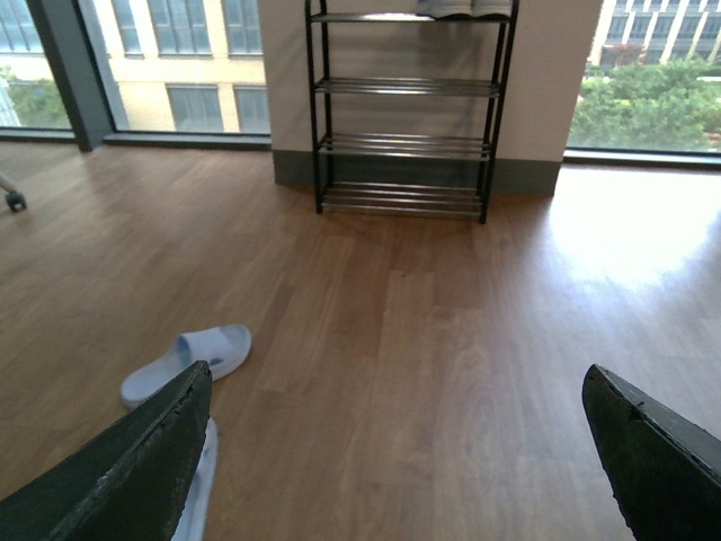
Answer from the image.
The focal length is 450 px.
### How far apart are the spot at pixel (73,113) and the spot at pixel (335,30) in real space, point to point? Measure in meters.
1.18

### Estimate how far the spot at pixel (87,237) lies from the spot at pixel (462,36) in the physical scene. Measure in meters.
1.15

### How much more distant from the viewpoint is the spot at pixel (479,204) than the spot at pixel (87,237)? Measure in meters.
0.19

